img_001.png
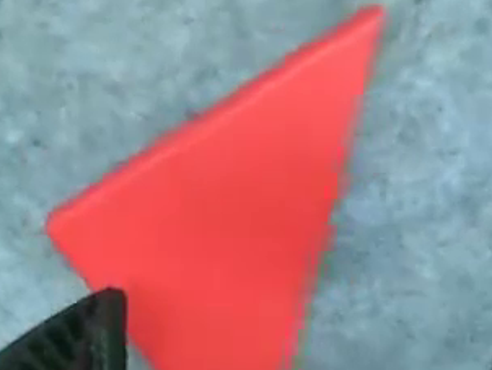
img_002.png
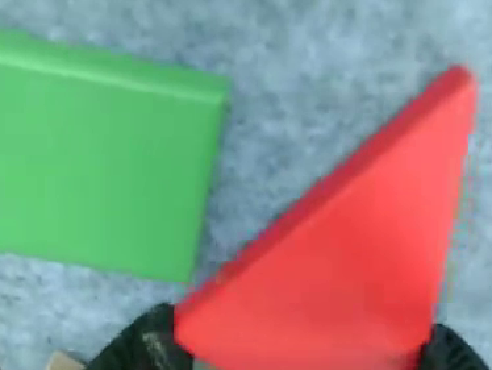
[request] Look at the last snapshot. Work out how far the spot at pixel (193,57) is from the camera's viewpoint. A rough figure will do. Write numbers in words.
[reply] ninety millimetres
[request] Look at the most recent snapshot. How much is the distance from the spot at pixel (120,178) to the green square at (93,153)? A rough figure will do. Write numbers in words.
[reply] five millimetres
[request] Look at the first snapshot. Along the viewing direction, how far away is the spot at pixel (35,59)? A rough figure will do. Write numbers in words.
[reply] one hundred twenty-seven millimetres
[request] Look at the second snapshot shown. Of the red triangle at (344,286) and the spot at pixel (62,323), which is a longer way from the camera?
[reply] the spot at pixel (62,323)
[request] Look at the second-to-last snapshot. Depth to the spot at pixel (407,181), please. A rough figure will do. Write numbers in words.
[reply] one hundred thirty-seven millimetres
